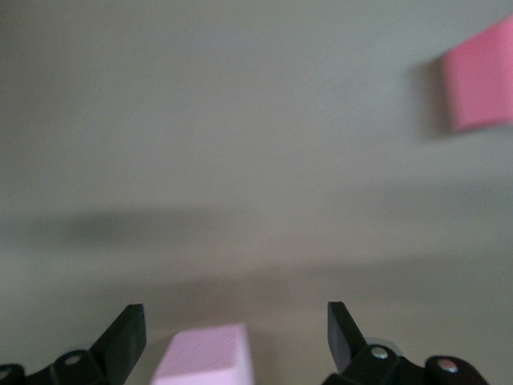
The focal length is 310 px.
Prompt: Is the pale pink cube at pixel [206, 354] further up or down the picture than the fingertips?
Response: Down.

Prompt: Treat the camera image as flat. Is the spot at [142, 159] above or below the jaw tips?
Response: Above.

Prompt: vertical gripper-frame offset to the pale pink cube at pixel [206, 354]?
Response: Down 57 millimetres.

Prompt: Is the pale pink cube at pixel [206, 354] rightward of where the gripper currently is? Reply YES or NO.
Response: NO.

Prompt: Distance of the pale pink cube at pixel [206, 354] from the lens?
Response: 213 millimetres.

